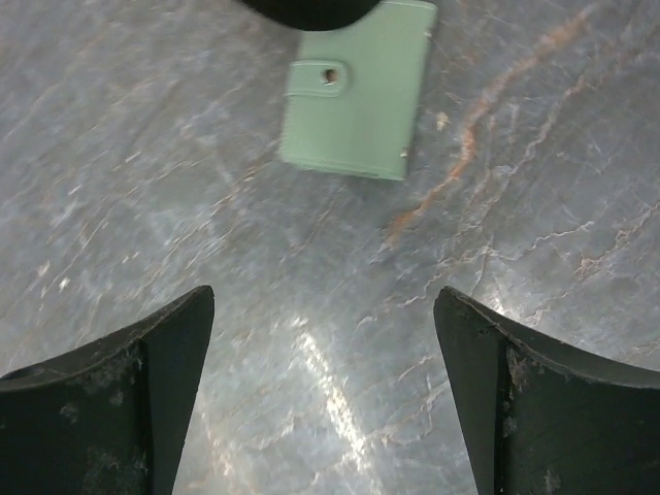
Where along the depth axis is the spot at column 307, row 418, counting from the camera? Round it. 27 cm
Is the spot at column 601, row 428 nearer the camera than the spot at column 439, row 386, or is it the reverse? the spot at column 601, row 428
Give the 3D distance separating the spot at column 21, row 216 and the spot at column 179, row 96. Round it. 18 cm
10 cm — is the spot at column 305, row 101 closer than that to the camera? no
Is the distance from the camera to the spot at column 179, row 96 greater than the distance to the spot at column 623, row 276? yes
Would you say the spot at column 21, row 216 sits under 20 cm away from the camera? no
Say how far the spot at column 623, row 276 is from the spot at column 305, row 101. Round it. 21 cm
